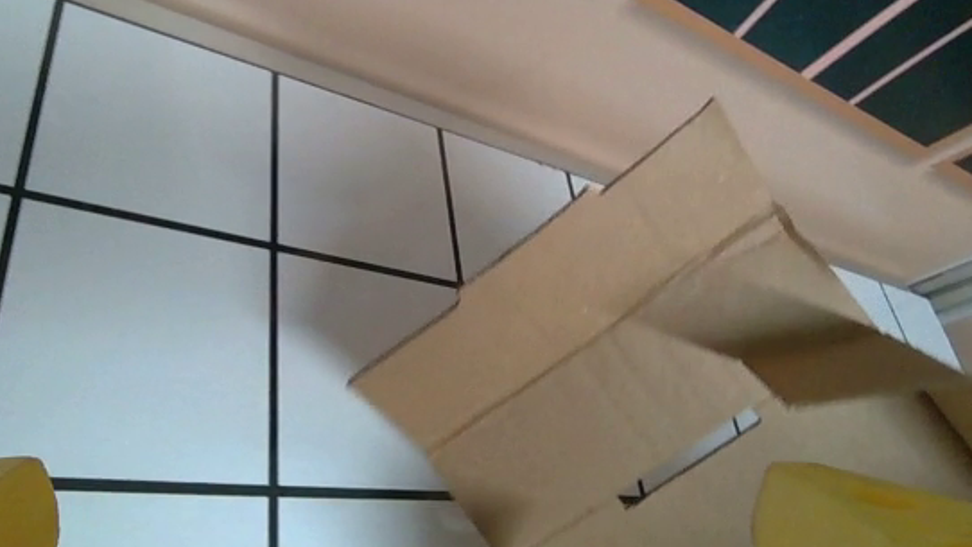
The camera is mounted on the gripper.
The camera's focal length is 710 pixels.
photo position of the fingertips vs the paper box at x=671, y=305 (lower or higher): lower
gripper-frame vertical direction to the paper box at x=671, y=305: down
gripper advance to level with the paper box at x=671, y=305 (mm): 143
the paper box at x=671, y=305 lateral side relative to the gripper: right
